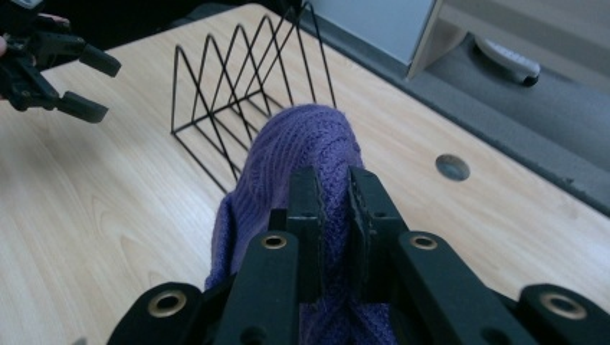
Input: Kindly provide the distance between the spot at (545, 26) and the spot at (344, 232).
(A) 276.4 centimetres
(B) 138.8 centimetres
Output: B
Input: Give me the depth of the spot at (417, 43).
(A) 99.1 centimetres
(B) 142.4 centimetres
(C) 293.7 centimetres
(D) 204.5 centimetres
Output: B
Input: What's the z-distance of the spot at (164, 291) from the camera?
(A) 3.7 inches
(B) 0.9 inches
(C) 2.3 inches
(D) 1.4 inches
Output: C
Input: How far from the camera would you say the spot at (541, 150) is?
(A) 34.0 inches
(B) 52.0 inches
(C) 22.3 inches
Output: B
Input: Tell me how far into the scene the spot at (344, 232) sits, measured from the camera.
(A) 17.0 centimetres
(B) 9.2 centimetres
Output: B
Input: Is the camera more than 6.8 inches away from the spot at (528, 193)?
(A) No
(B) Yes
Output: B
